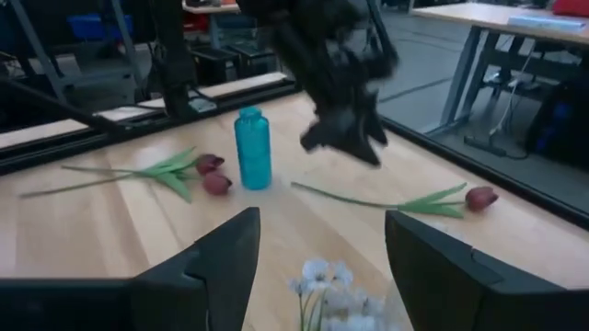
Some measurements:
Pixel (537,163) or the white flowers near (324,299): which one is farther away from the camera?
Pixel (537,163) is deeper.
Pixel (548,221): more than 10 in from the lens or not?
Yes.
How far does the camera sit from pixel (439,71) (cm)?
I'd say 355.9 cm.
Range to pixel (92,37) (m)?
I'd estimate 3.141 m.
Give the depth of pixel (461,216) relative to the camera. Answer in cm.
The camera is 45.6 cm from pixel (461,216).
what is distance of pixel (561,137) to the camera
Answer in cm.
I'd say 204.6 cm.
